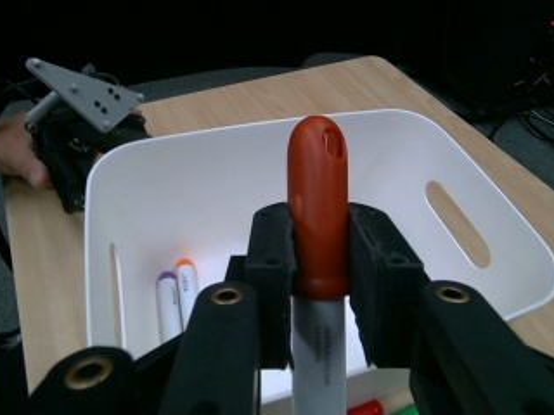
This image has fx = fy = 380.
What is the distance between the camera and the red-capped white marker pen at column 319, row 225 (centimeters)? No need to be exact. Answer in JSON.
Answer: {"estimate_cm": 9}
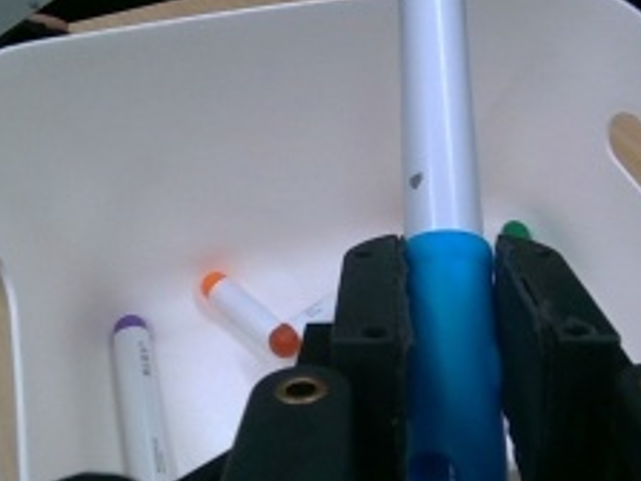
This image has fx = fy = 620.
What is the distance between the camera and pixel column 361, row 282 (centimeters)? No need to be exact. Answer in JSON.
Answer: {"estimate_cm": 9}
